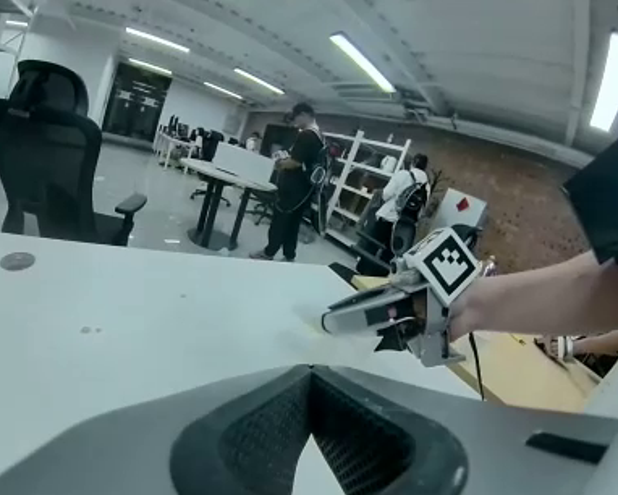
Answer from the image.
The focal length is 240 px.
Q1. I need to know: is the spot at pixel (262, 93) over 2 m from the camera? Write 1 for yes and 0 for no.
A1. 1

Q2. What's the distance to the spot at pixel (136, 117) from the camera position?
A2. about 4.65 m

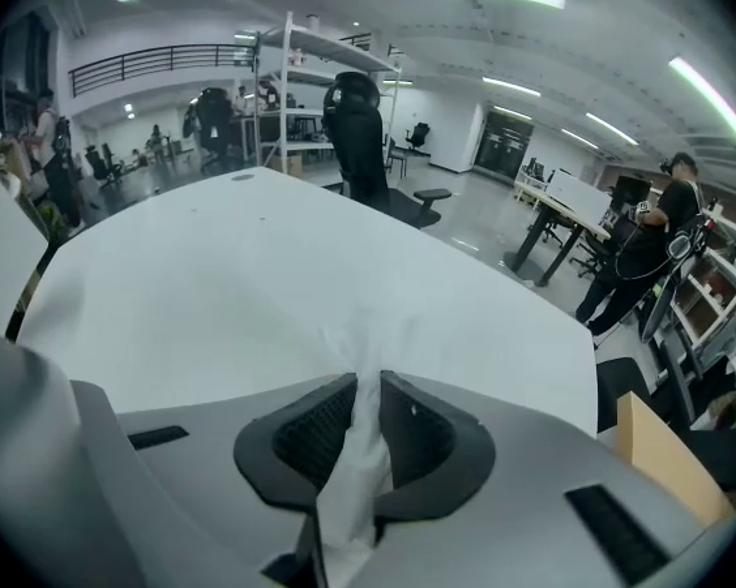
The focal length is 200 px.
Q3. I need to know: is the spot at pixel (235, 260) over 0.08 m from the camera? Write 1 for yes and 0 for no.
A3. 1

Q4. What's the distance to the spot at pixel (372, 419) from the camera position?
A4. about 0.11 m

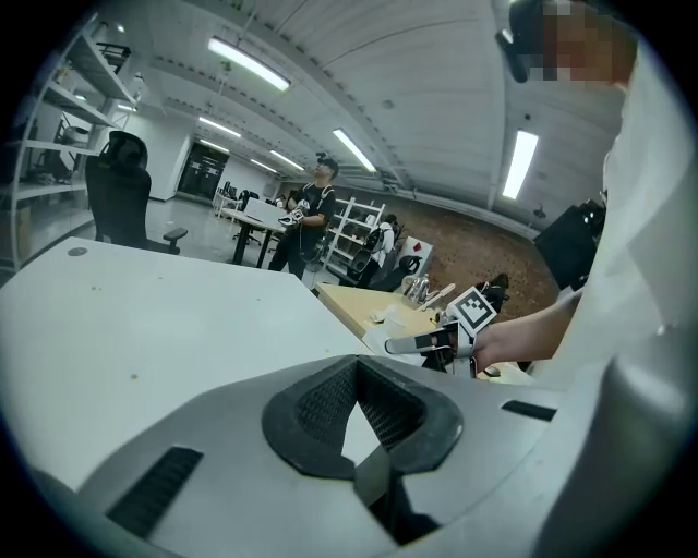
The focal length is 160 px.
Q5. I need to know: is the spot at pixel (338, 405) over 0.13 m from the camera? Write 1 for yes and 0 for no.
A5. 0

Q6. What's the distance to the spot at pixel (383, 171) from the camera position?
A6. about 3.60 m

